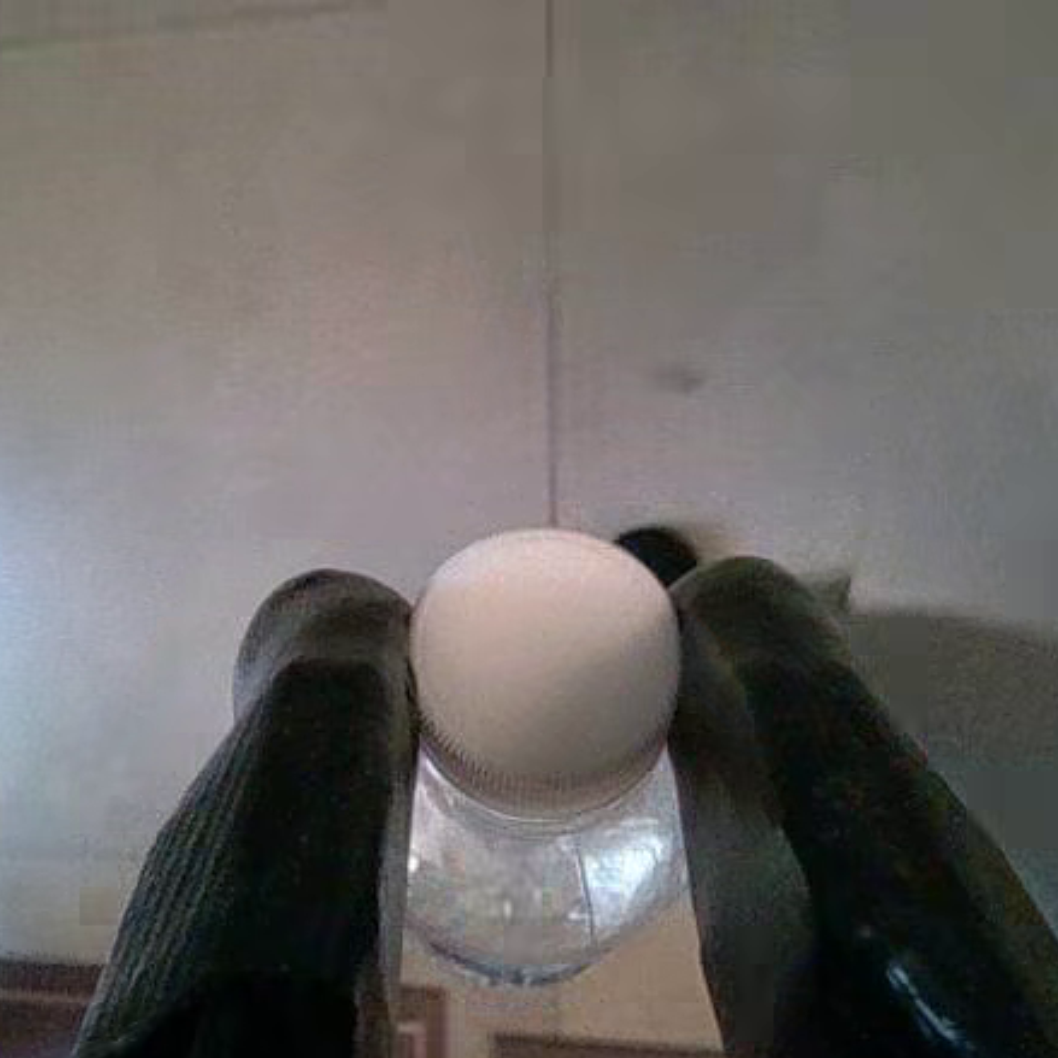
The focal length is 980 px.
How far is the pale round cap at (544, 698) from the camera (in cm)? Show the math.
Real size ≈ 2.7 cm
Opposite edges: (544, 531), (544, 818)
Size in the image = 818 − 531 = 287 px
Depth = focal length × real size / size in the image = 980 × 2.7 / 287 = 9.2 cm
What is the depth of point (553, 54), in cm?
62.8
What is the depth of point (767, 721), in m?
0.070
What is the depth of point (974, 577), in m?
0.598
